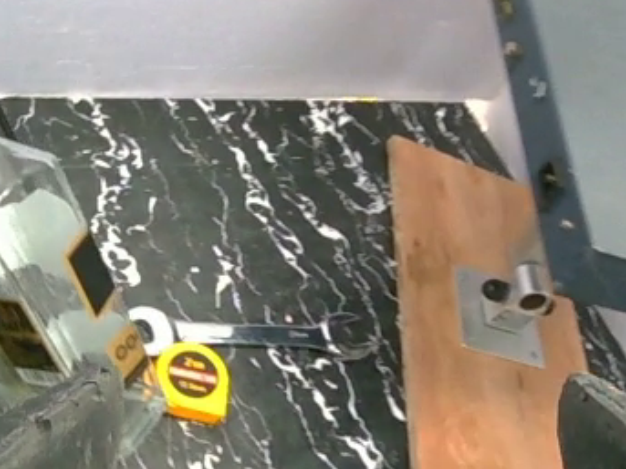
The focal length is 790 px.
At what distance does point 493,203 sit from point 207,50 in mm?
365

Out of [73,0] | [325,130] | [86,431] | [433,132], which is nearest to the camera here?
[86,431]

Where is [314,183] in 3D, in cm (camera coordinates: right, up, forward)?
(0.3, 5.1, 80.8)

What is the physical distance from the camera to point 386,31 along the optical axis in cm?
86.7

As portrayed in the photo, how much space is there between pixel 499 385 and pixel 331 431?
0.190 m

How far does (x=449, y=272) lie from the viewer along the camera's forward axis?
2.625ft

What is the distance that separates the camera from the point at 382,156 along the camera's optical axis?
34.89 inches

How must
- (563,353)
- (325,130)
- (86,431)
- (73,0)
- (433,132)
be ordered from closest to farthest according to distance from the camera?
(86,431)
(73,0)
(563,353)
(325,130)
(433,132)

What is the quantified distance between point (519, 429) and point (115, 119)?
46.7 centimetres

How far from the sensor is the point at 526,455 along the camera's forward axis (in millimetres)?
696

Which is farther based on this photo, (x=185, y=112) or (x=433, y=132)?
(x=433, y=132)

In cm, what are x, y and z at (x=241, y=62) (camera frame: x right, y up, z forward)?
(-6.9, 16.9, 80.4)

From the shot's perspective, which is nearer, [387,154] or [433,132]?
[387,154]

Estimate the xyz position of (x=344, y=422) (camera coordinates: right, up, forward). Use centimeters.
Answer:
(2.6, -15.6, 64.5)

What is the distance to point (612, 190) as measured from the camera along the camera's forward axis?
456 mm

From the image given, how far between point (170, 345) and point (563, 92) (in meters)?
0.330

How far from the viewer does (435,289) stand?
0.776 meters

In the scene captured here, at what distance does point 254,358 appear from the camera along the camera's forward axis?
2.118ft

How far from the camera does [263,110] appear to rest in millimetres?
841

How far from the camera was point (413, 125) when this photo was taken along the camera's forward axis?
951 millimetres

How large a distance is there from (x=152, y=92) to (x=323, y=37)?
186mm

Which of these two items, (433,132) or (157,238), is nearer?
(157,238)

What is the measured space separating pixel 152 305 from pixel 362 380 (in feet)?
0.624
